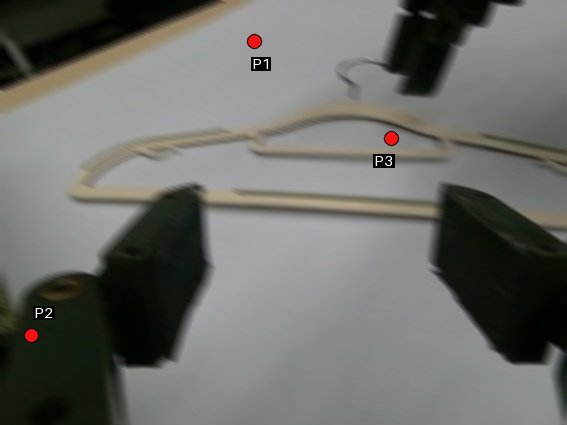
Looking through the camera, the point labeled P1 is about 17.7 in away.
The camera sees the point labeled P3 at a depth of 12.1 in.
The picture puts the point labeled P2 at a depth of 2.4 in.
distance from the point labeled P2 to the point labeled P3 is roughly 11.4 in
